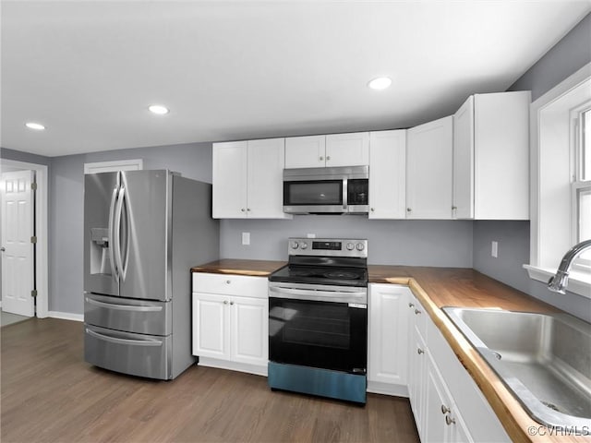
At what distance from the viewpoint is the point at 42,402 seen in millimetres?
2090

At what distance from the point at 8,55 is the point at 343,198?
2.29m

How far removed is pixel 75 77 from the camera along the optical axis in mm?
1748

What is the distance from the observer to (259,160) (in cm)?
269

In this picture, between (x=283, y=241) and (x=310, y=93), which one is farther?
(x=283, y=241)

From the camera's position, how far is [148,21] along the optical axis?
4.08 feet

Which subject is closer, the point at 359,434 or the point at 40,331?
the point at 359,434

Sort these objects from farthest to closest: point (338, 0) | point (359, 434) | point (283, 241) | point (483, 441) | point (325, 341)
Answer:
point (283, 241) > point (325, 341) > point (359, 434) > point (338, 0) > point (483, 441)

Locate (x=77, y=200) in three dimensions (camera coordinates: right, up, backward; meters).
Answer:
(-2.98, 0.28, -3.77)

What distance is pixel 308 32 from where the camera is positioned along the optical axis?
1.31 m

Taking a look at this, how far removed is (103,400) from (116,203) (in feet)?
5.11

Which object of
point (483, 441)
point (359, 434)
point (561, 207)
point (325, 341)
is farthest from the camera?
point (325, 341)

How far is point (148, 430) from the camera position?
1.81m

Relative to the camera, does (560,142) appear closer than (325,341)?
Yes

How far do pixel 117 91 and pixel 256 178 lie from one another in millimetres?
1252

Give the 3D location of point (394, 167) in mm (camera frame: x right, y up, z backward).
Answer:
(853, 464, -2379)

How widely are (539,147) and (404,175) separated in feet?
3.15

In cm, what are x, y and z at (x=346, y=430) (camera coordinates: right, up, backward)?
(34, -138, -182)

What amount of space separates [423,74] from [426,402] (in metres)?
1.89

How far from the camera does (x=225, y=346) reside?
2479 millimetres

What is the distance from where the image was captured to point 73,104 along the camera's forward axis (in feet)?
7.08

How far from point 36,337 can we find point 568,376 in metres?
4.67

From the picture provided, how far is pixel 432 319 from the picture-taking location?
4.31ft
